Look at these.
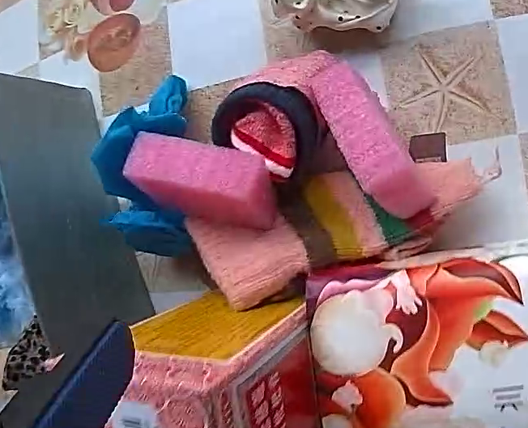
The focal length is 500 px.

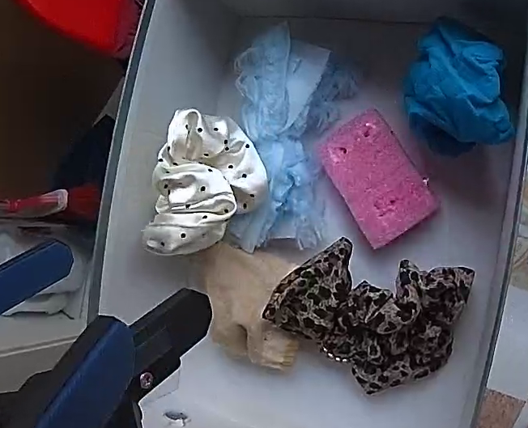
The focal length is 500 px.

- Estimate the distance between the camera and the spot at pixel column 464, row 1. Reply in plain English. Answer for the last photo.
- Approximately 23.0 cm.
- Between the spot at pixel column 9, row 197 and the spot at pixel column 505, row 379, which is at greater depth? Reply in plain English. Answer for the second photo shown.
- the spot at pixel column 9, row 197
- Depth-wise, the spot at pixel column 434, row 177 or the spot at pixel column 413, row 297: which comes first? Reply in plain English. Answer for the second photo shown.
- The spot at pixel column 413, row 297 is closest.
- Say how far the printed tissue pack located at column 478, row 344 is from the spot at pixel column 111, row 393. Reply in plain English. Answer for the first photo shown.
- 14.9 cm or so.
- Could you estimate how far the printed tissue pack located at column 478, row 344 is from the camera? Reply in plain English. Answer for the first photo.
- It's about 18.7 cm away.
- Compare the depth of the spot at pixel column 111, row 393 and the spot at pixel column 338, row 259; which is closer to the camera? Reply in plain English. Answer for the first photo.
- The spot at pixel column 111, row 393 is the nearer one.
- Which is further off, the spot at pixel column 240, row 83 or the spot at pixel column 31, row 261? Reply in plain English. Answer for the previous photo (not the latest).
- That's the spot at pixel column 240, row 83.
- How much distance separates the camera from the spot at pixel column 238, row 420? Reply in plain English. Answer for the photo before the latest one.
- I'd say 15.6 cm.
